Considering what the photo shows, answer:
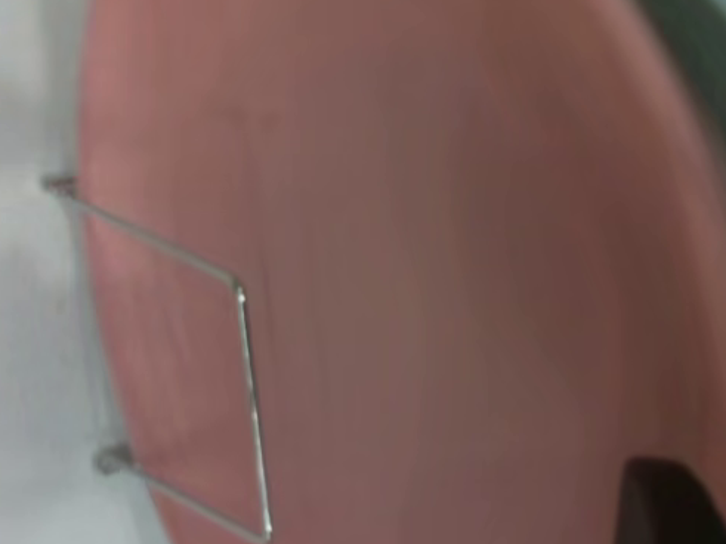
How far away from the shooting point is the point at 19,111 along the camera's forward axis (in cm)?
25.1

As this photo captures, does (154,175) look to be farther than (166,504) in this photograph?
No

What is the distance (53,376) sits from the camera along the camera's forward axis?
265 mm

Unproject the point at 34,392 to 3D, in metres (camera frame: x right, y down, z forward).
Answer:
(-0.095, 0.035, 0.262)

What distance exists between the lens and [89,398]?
27.2 cm

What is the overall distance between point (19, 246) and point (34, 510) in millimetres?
78

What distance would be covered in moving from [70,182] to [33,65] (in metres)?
0.03

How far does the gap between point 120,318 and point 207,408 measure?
0.04 m

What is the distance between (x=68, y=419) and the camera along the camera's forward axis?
26.9 cm

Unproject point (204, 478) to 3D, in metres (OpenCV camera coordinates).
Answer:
(-0.045, 0.059, 0.255)

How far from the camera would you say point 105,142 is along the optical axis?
23.6 cm

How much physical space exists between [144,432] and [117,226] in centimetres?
6.1

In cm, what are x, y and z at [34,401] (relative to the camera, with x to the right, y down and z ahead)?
(-9.5, 3.8, 26.2)

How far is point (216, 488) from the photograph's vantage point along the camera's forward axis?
25.2cm

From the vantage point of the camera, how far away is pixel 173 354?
25.2 centimetres

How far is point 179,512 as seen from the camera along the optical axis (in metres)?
0.26

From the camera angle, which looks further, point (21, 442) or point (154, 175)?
point (21, 442)

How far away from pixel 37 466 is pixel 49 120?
0.329 ft

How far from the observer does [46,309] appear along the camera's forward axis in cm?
26.1

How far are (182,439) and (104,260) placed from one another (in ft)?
0.18
